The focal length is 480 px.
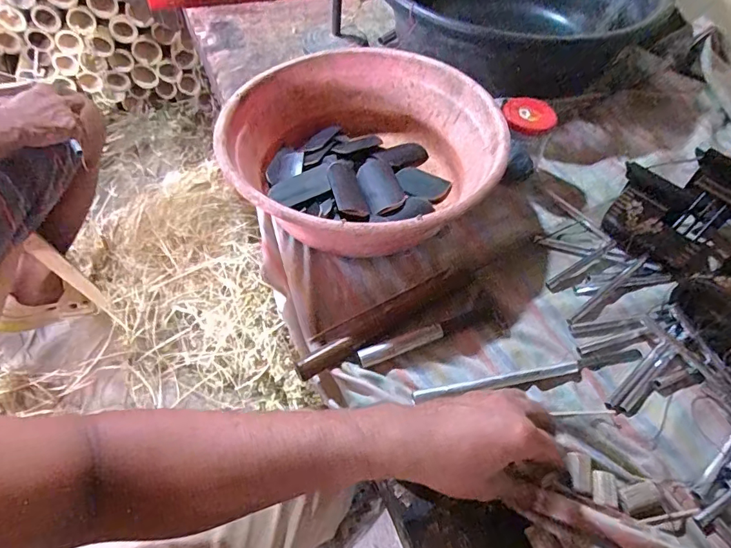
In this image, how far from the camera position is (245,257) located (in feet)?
3.14

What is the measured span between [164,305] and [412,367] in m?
0.67

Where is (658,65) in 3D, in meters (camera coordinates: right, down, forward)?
(0.440, -0.314, 0.714)

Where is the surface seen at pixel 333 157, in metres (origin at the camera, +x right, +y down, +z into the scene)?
(-0.041, -0.147, 0.602)

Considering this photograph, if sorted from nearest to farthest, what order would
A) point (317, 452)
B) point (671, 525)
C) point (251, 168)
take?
1. point (317, 452)
2. point (671, 525)
3. point (251, 168)

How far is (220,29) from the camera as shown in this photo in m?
0.87

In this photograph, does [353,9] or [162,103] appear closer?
[353,9]

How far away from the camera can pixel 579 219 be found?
0.60 metres

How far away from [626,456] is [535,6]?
29.51 inches

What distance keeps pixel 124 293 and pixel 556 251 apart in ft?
2.65

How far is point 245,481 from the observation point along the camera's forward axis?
318mm

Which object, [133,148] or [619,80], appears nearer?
[619,80]

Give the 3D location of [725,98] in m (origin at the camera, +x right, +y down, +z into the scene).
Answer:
(0.531, -0.259, 0.701)

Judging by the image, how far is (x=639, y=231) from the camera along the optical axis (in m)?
0.53

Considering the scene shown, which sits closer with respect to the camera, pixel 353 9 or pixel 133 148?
pixel 353 9

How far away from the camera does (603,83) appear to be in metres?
0.71

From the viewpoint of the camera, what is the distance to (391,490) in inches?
15.91

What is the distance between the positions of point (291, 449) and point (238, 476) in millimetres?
39

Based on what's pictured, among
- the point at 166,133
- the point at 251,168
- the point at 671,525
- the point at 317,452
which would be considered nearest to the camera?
the point at 317,452

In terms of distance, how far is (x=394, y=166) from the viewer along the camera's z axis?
622 mm

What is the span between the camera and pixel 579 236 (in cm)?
57.8

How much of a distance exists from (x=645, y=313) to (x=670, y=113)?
36.7 cm

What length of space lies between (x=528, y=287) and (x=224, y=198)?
0.69 m
